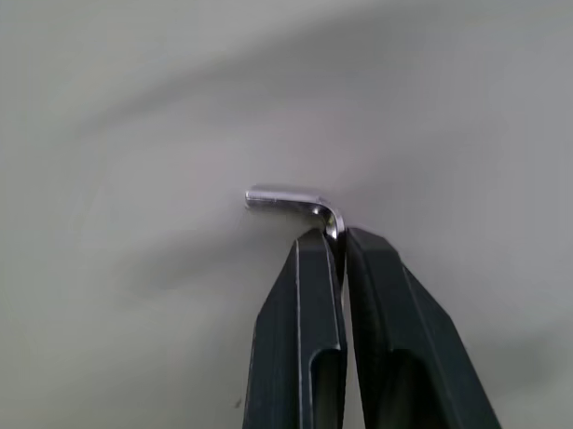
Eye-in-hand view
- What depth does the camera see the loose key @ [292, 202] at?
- 103 millimetres from the camera.
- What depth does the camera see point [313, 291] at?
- 69 millimetres from the camera.
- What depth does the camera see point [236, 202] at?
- 105 millimetres from the camera.
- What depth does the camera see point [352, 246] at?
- 82 millimetres from the camera.
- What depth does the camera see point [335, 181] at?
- 105 millimetres from the camera.
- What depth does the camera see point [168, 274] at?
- 104 millimetres from the camera.
